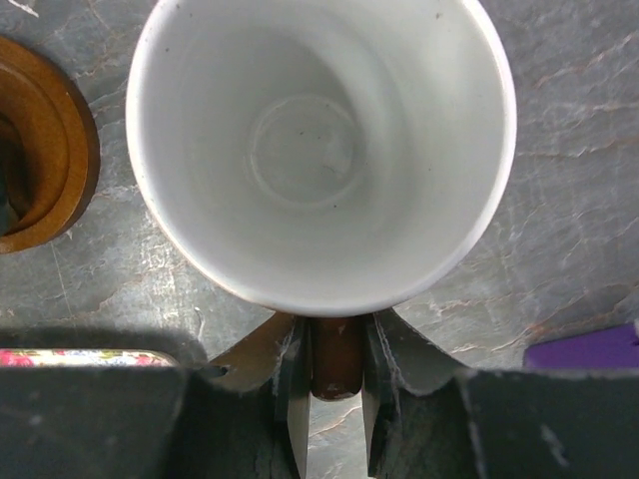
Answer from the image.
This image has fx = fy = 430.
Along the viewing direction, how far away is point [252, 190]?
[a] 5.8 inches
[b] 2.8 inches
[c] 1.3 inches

a

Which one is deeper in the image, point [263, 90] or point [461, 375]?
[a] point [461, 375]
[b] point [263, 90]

b

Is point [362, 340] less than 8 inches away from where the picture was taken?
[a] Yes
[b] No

a

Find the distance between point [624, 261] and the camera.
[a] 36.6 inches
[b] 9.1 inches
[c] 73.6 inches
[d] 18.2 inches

b

